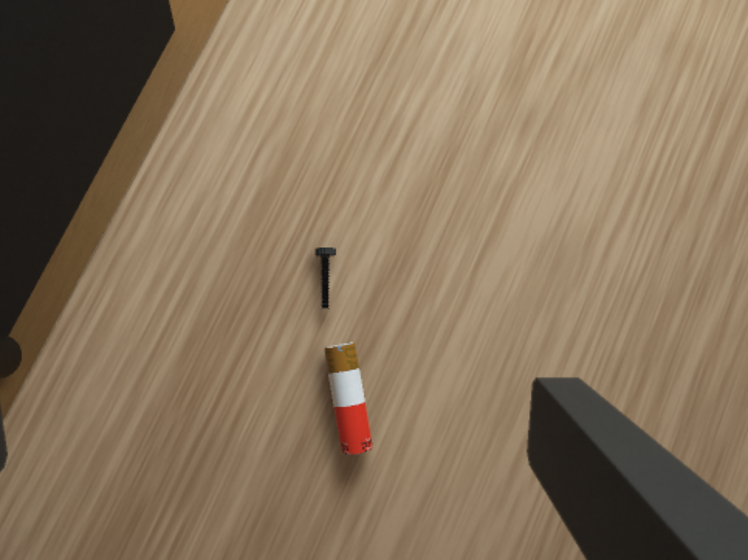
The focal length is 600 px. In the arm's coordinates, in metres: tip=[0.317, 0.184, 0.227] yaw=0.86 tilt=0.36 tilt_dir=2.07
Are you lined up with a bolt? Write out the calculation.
Bolt: pixel (324, 273)
Going straight down, the gripper lands at: (247, 355)
Gap right in the picture: about 0.052 m
Gap up in the picture: about 0.055 m
Picture right, in the arm's axes = (cos(yaw), sin(yaw)) = (cos(0.86), sin(0.86)) = (0.652, 0.758)
Picture up, in the arm's axes = (-sin(yaw), cos(yaw)) = (-0.758, 0.652)
Move = gap right * picture right + gap up * picture up = 0.052 * (0.652, 0.758) + 0.055 * (-0.758, 0.652) = (-0.008, 0.075) m
Target = tip + move = (0.317, 0.184) + (-0.008, 0.075) = (0.309, 0.259) m
Distance to move = sqrt((-0.008)^2 + 0.075^2) = 0.075 m
Lined up (within 0.02 m)? 0.075 >= 0.02, so no
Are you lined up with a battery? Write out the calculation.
Battery: pixel (349, 398)
Going straight down, the gripper lands at: (247, 355)
Gap right in the picture: about 0.065 m
Gap up in the picture: about -0.028 m
Picture right, in the arm's axes = (cos(yaw), sin(yaw)) = (cos(0.86), sin(0.86)) = (0.652, 0.758)
Picture up, in the arm's axes = (-sin(yaw), cos(yaw)) = (-0.758, 0.652)
Move = gap right * picture right + gap up * picture up = 0.065 * (0.652, 0.758) + (-0.028) * (-0.758, 0.652) = (0.064, 0.031) m
Target = tip + move = (0.317, 0.184) + (0.064, 0.031) = (0.381, 0.215) m
Distance to move = sqrt(0.064^2 + 0.031^2) = 0.071 m
Lined up (within 0.02 m)? 0.071 >= 0.02, so no
